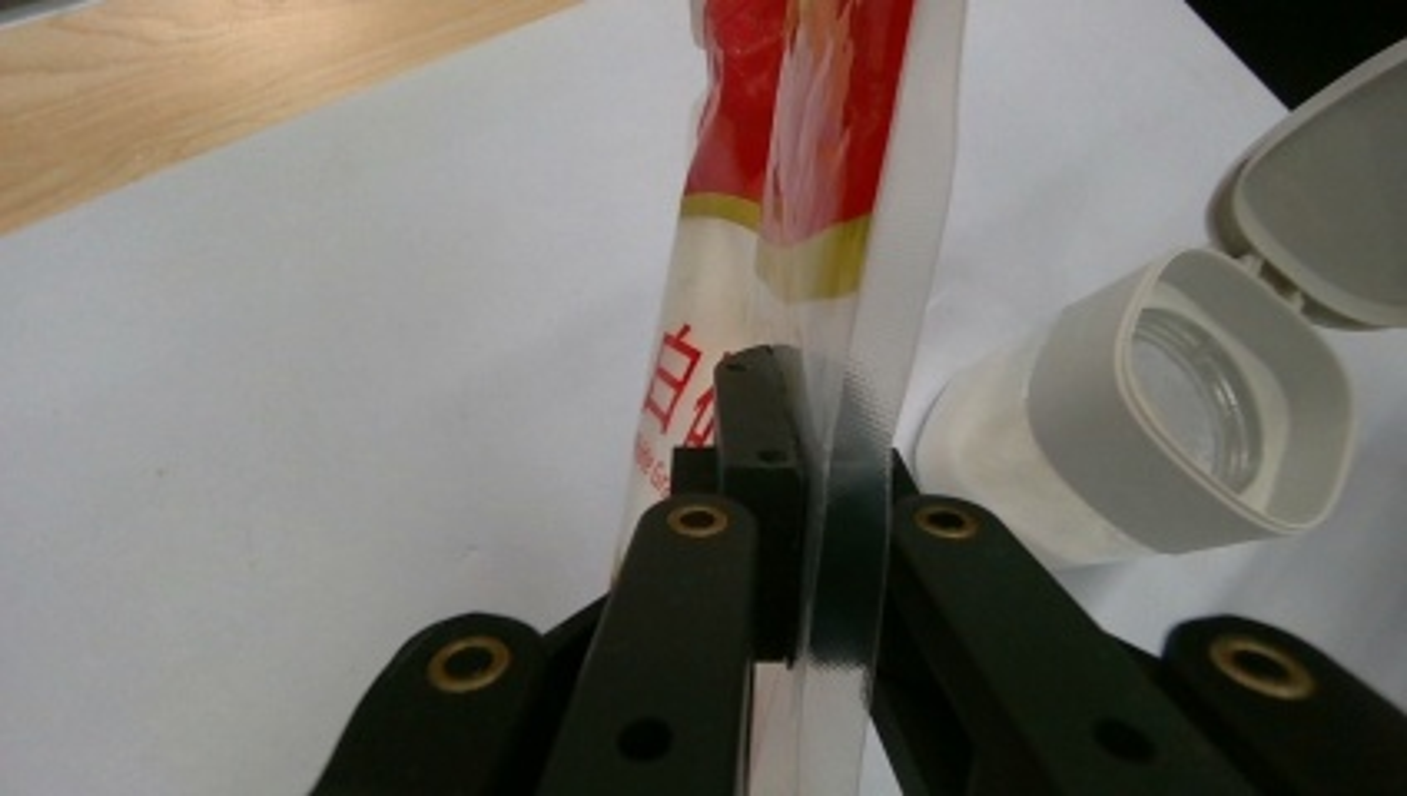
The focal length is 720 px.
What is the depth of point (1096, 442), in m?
0.192
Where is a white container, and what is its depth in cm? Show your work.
Pixel: (1146, 436)
Opposite edges: (1161, 262), (1339, 489)
Size in pixels = sqrt((1339 - 1161)**2 + (489 - 262)**2) = 288 px
Real size ~ 7.7 cm
Distance = focal length * real size / size in pixels = 720 * 7.7 / 288 = 19.2 cm
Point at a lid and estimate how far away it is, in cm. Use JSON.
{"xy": [1312, 203], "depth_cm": 20.0}
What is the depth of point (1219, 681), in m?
0.057
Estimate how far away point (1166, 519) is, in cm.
19.5
